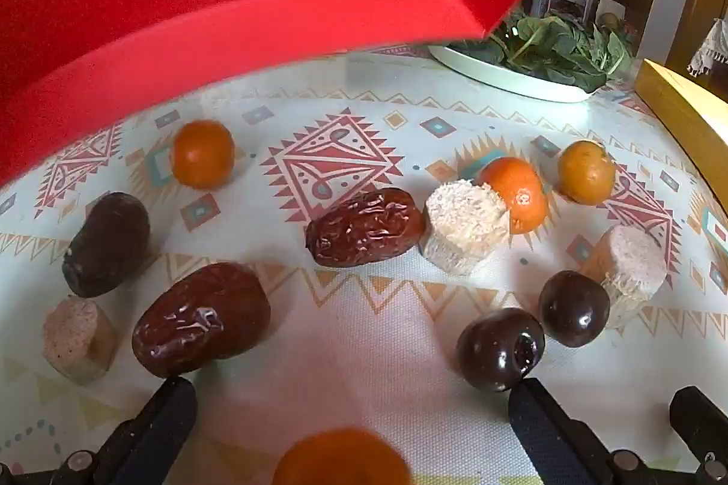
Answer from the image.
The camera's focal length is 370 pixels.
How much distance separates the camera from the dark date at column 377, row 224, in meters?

0.125 m.

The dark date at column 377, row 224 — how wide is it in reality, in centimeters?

2.4 cm.

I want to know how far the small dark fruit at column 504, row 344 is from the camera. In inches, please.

3.8 in.

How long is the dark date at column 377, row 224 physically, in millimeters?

42 mm.

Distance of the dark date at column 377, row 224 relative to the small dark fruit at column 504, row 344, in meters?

0.058 m.

